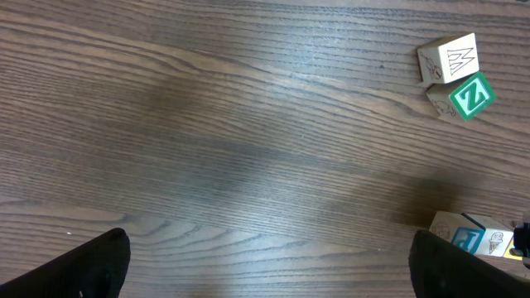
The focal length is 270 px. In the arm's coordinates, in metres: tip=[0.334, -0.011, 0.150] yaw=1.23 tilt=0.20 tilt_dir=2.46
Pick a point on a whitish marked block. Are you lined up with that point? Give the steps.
Whitish marked block: pixel (448, 56)
Where the gripper would land: (253, 140)
Error right in the picture ≈ 0.150 m
Error up in the picture ≈ 0.072 m
Picture right, in the arm's axes = (cos(yaw), sin(yaw)) = (cos(1.23), sin(1.23)) = (0.334, 0.942)
Picture up, in the arm's axes = (-sin(yaw), cos(yaw)) = (-0.942, 0.334)
Move = error right * picture right + error up * picture up = 0.150 * (0.334, 0.942) + 0.072 * (-0.942, 0.334) = (-0.018, 0.165) m
New position = tip + move = (0.334, -0.011) + (-0.018, 0.165) = (0.316, 0.154) m
Distance to move = sqrt((-0.018)^2 + 0.165^2) = 0.166 m
Lined up (within 0.02 m)? 0.166 >= 0.02, so no
